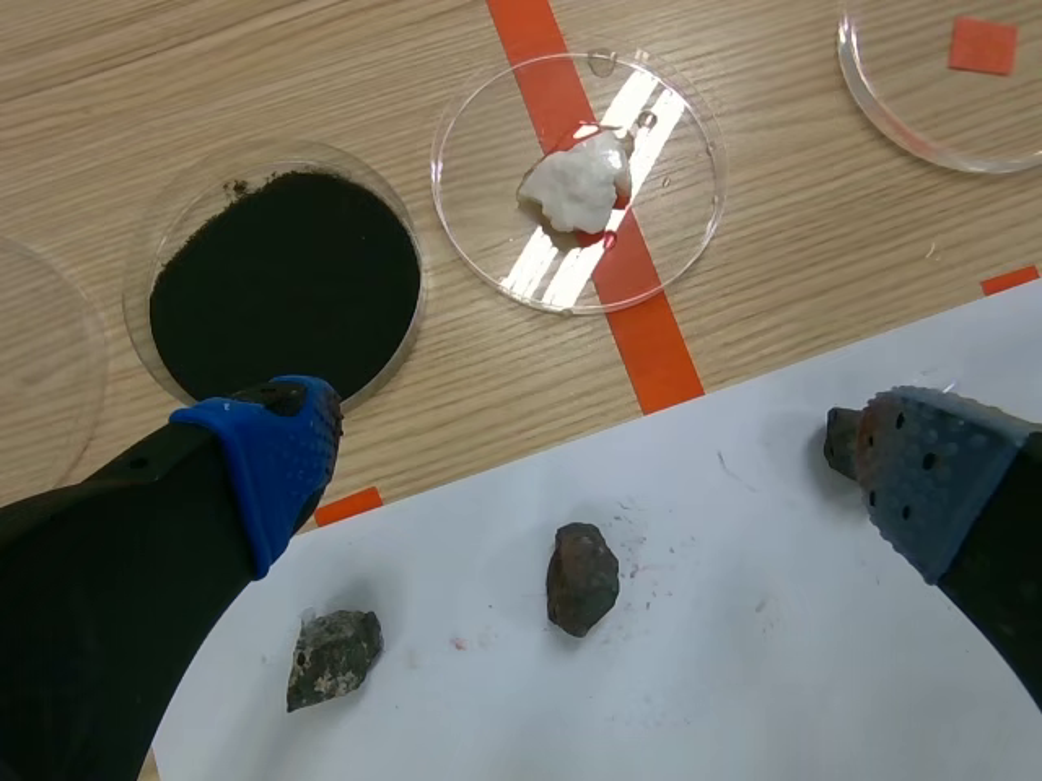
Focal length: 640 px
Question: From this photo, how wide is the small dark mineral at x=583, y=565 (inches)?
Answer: 0.7 inches.

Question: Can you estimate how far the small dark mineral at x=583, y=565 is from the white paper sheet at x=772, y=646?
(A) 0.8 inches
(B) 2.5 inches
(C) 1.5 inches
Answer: (B)

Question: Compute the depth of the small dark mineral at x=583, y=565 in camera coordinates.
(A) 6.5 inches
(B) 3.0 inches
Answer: (A)

